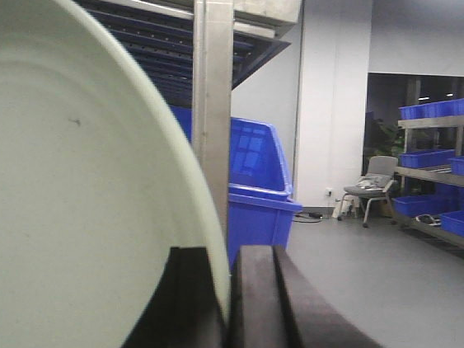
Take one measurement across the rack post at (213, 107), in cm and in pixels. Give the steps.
Physical span ≈ 6.3 cm
Endpoints: (192, 107), (229, 108)
Span in the image = √((229 − 192)² + (108 − 107)²) = 37 px
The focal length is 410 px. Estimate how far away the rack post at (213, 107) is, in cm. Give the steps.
Distance = focal length × physical span / span in the image = 410 × 6.3 / 37 = 69.8 cm
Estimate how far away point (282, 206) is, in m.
0.757
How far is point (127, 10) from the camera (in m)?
0.701
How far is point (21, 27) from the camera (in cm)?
14.2
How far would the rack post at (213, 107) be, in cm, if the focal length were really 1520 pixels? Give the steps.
Distance = focal length × physical span / span in the image = 1520 × 6.3 / 37 = 258.8 cm
